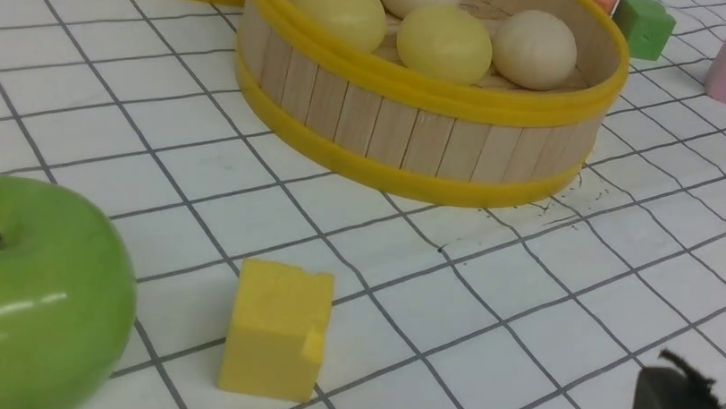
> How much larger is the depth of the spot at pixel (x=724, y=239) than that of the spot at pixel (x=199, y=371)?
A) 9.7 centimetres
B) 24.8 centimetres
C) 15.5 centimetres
C
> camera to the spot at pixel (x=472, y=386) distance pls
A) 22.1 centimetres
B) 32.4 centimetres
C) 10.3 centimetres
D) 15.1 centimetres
B
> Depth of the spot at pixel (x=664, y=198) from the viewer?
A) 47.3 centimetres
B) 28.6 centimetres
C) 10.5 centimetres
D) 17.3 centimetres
A
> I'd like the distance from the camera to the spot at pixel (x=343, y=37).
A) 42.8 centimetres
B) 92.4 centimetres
A
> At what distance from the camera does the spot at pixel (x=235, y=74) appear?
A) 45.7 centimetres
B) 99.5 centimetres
A
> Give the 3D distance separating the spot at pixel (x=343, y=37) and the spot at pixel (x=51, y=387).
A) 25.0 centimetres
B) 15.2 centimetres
A
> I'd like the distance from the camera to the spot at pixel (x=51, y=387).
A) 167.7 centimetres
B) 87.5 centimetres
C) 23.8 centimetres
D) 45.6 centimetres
C
